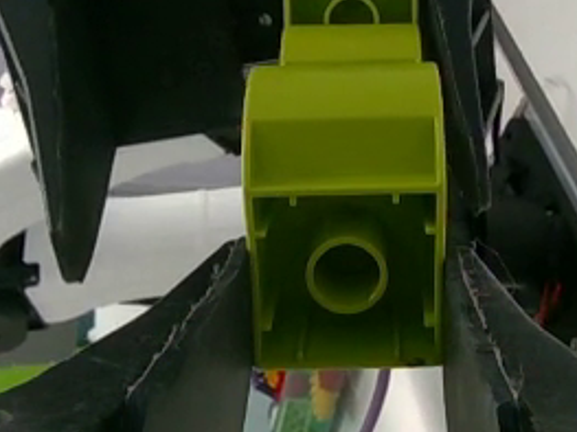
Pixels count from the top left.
Does the spot at pixel [518, 218] fall at a range of less than 330 mm from the camera? Write 1 for yes and 0 for no. 0
How much more remote from the camera is the spot at pixel [172, 134] than the spot at pixel [51, 391]? [mm] 166 mm.
Is the spot at pixel [286, 290] further back in the scene than the spot at pixel [532, 371]? Write 1 for yes and 0 for no. 1
Measure the straight-line distance from the spot at pixel [532, 371] to the spot at pixel [367, 319]. [mm] 65 mm.
